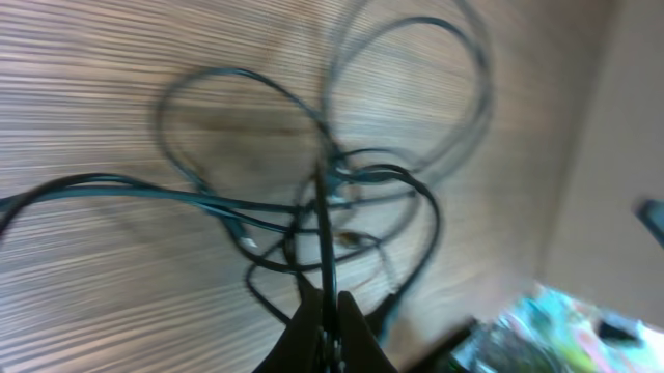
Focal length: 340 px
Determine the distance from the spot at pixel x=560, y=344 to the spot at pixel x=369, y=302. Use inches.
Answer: 91 in
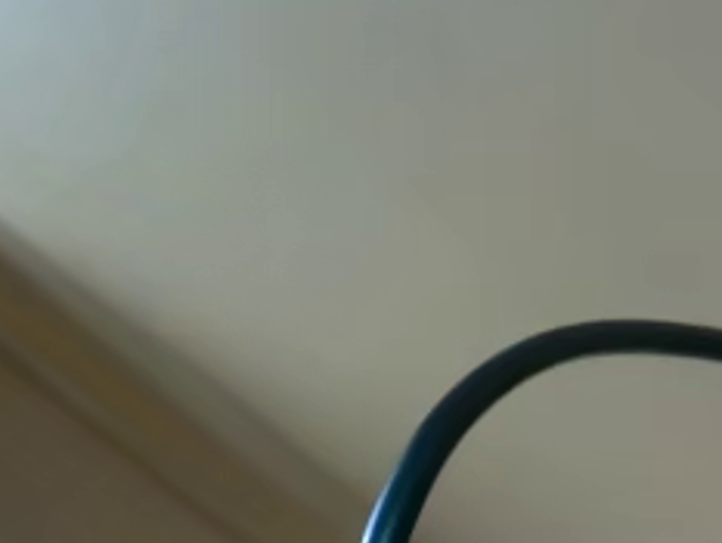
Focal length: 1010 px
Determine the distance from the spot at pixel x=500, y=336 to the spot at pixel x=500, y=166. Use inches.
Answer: 6 in
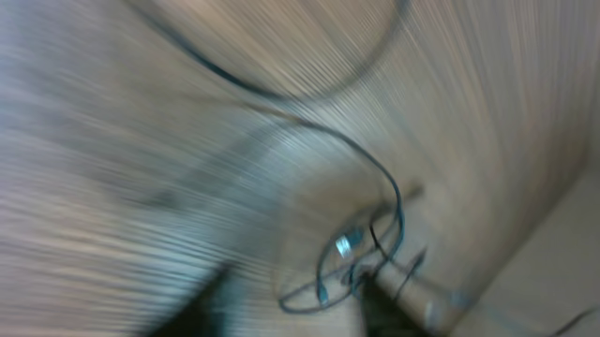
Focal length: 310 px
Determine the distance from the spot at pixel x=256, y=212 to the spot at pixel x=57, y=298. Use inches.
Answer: 5 in
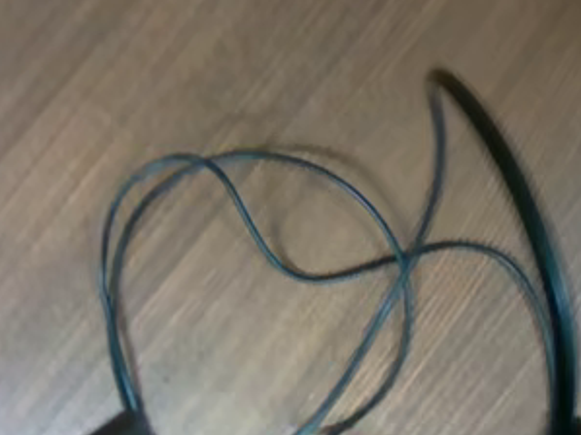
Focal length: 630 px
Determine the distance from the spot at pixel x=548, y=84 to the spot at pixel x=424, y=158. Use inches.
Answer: 3 in
